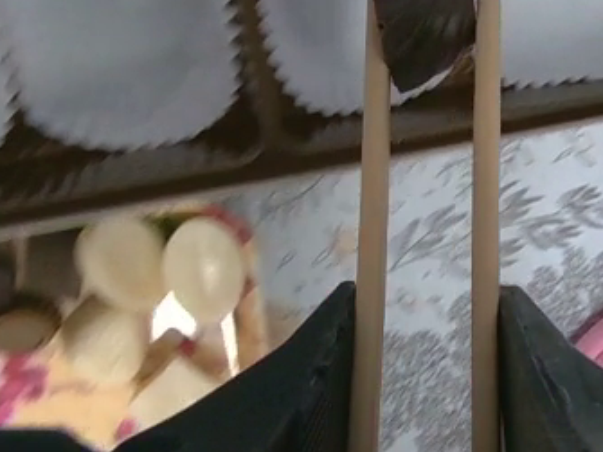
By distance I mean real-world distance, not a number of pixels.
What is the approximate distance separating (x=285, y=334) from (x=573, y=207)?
0.131 metres

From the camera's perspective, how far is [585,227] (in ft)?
1.056

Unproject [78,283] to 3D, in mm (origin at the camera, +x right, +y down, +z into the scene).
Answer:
(-73, 19, 276)

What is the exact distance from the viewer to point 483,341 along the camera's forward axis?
4.90 inches

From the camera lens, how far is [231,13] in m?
0.243

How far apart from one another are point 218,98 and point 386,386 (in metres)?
0.143

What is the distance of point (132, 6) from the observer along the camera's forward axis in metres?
0.262

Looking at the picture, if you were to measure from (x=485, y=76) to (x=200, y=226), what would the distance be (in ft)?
0.499

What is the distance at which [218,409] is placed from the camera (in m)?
0.089

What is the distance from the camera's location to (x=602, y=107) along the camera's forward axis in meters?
0.245

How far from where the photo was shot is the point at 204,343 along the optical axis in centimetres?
30.6

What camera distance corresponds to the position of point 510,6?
0.280 metres

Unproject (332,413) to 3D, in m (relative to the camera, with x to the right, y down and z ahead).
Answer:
(0.004, 0.023, 0.096)

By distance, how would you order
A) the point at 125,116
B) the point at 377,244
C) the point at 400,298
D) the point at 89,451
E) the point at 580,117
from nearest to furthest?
the point at 89,451
the point at 377,244
the point at 580,117
the point at 125,116
the point at 400,298

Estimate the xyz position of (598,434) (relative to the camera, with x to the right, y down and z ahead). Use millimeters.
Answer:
(29, 21, 74)

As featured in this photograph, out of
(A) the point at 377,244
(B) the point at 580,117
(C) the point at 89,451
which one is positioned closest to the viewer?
(C) the point at 89,451

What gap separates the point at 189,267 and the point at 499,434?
0.581 ft

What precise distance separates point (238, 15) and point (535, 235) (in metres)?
0.158

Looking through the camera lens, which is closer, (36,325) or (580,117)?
(580,117)

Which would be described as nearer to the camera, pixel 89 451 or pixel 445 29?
pixel 89 451

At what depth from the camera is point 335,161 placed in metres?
0.236

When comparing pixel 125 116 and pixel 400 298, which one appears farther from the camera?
pixel 400 298

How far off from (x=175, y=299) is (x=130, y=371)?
0.031 m
